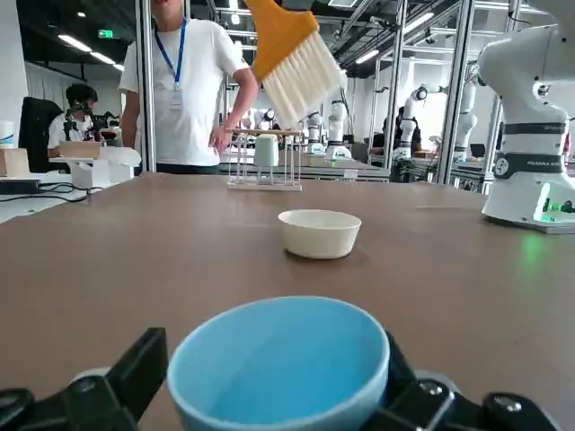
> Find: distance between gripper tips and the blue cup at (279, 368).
0.6in.
